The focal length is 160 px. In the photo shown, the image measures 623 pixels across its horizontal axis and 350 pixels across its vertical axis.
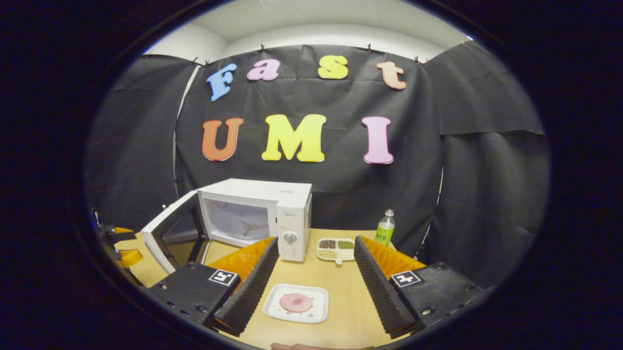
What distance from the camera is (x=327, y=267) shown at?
1.455 ft

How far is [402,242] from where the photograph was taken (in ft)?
2.664

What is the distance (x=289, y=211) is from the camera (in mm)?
426

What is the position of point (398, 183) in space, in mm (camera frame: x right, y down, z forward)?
(475, 32, 777)

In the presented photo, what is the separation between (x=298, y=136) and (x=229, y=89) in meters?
0.619

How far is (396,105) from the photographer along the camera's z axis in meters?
0.713

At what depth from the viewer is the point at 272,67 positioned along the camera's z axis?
2.423ft

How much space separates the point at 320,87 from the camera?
75.7cm

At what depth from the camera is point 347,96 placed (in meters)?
0.753

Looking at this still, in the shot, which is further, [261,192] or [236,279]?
[261,192]

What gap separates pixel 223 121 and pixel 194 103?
12.83 inches

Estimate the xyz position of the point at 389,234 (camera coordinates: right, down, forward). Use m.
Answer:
(0.262, 0.221, 0.464)

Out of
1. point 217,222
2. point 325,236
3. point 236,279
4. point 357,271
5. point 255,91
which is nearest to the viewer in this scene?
point 236,279

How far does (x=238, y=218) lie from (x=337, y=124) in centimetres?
70.6

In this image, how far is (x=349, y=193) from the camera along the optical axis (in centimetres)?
81.4

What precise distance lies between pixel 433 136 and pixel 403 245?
0.809 m

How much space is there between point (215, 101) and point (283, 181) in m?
0.753

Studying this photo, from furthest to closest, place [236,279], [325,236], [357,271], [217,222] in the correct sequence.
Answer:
[325,236] → [217,222] → [357,271] → [236,279]

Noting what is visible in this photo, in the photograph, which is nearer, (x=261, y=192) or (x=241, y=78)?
(x=261, y=192)

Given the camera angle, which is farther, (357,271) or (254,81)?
(254,81)

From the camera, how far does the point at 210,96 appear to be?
0.723 m

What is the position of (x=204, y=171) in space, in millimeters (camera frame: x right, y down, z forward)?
(-682, -47, 792)

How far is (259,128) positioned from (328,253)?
78.6cm
